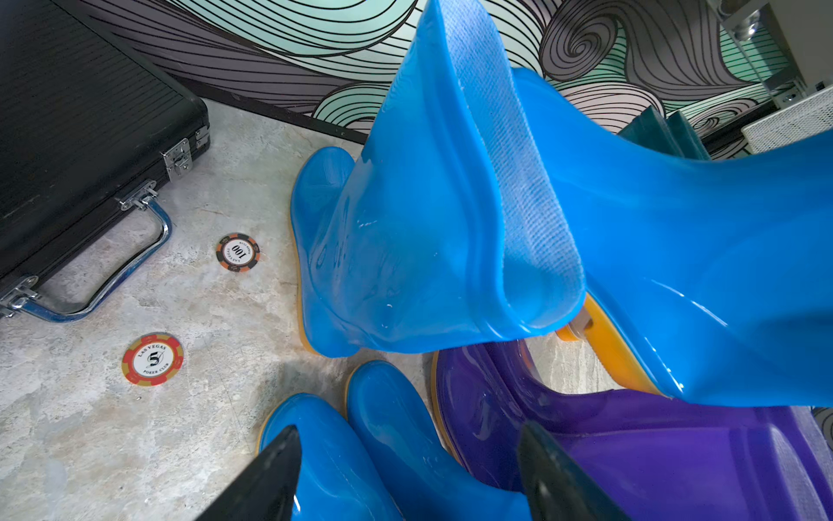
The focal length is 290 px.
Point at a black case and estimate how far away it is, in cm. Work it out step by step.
Location: (80, 135)
Edge pixels: (105, 31), (105, 298)
Apparent span = 298 - 31 = 267 px
True span ≈ 22.2 cm
Distance = focal length × true span / apparent span = 290 × 22.2 / 267 = 24.1 cm
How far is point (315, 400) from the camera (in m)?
0.26
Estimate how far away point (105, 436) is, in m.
0.22
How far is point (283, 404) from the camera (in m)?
0.25
